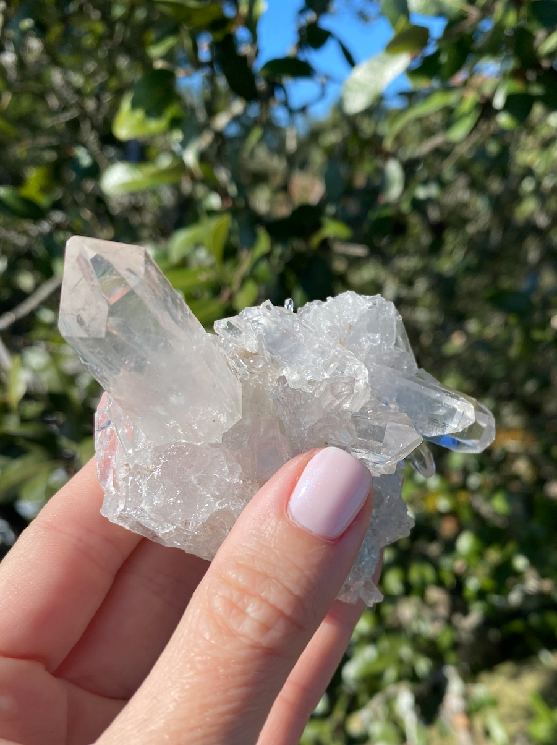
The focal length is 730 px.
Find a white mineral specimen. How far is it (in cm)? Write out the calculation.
Location: (247, 400)
Endpoints: (62, 334), (480, 451)
Apparent size = √((480 − 62)² + (451 − 334)²) = 434 px
Real size ≈ 7.3 cm
Depth = focal length × real size ÷ apparent size = 730 × 7.3 ÷ 434 = 12.3 cm
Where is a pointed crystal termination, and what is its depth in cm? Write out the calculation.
Location: (145, 344)
Endpoints: (68, 242), (219, 441)
Apparent size = √((219 − 68)² + (441 − 242)²) = 250 px
Real size ≈ 3.8 cm
Depth = focal length × real size ÷ apparent size = 730 × 3.8 ÷ 250 = 11.1 cm
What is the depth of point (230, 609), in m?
0.112
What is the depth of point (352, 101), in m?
0.156
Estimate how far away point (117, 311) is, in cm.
10.6
